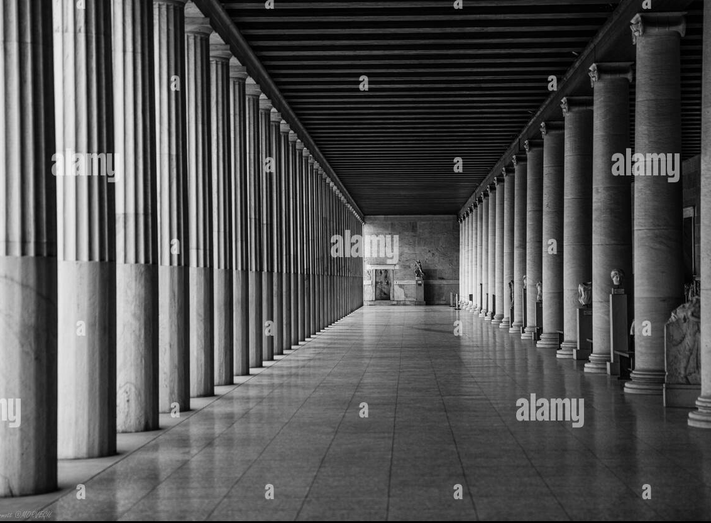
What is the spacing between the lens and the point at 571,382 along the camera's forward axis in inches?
838

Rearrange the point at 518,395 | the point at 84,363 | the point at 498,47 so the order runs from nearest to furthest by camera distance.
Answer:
the point at 84,363 < the point at 518,395 < the point at 498,47

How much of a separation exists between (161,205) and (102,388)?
17.3 ft

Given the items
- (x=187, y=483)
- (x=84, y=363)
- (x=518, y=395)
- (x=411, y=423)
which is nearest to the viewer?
(x=187, y=483)

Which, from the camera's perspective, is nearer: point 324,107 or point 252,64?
point 252,64

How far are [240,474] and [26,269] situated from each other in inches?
140

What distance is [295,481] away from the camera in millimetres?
10801

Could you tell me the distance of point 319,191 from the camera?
48466mm

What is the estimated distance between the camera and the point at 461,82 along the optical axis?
96.3ft

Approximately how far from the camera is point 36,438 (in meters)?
10.5

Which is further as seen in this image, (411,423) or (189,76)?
(189,76)

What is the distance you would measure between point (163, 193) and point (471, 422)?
23.4 ft

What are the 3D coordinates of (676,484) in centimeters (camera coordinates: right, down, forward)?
(368, 256, 1042)

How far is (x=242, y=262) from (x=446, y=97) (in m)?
10.9

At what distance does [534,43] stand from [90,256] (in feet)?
52.8

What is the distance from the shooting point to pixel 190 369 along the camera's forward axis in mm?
18937

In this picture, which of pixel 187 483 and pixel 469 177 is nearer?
pixel 187 483

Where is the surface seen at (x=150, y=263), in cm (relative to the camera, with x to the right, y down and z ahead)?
(-345, 3, 1546)

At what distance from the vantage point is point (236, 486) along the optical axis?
1062 cm

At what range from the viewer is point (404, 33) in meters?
23.8

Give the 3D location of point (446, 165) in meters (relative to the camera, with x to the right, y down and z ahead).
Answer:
(5.00, -5.29, 50.24)

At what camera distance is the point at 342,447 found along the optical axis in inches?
514

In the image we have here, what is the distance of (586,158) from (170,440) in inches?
710
